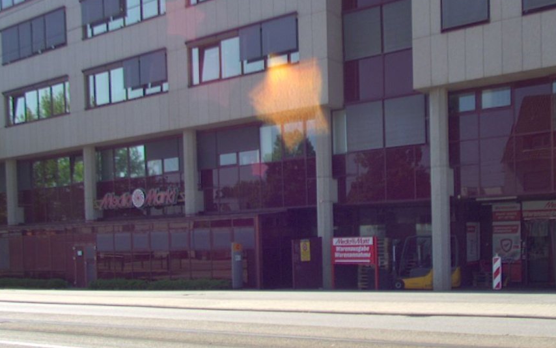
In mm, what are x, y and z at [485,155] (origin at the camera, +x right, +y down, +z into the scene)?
(7338, -621, 22932)

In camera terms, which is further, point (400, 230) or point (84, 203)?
point (84, 203)

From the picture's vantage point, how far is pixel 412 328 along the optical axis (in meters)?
11.0

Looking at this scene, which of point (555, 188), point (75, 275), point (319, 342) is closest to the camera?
point (319, 342)

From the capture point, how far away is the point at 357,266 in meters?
24.3

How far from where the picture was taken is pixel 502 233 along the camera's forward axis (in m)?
27.2

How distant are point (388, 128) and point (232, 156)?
10.5m

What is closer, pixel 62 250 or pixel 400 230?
pixel 400 230

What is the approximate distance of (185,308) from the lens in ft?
58.3

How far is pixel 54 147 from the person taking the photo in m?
36.3

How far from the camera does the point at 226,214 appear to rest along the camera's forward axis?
30104mm

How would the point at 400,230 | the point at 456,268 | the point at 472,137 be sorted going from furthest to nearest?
the point at 400,230 → the point at 456,268 → the point at 472,137

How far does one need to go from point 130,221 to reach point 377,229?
13.6 meters

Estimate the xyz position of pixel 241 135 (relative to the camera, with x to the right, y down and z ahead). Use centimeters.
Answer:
(-161, -166, 2974)

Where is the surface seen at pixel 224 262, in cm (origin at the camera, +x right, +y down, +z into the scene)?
(-227, 369, 2752)

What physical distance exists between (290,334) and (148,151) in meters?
24.6

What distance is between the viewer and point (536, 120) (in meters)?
21.9

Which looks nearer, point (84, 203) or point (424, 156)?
point (424, 156)

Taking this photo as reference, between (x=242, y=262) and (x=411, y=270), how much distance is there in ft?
22.7

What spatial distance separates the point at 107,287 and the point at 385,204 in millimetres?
13992

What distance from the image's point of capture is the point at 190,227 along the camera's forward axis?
94.2ft

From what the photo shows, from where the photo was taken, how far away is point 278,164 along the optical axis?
93.0 feet

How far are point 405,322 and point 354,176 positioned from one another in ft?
46.0
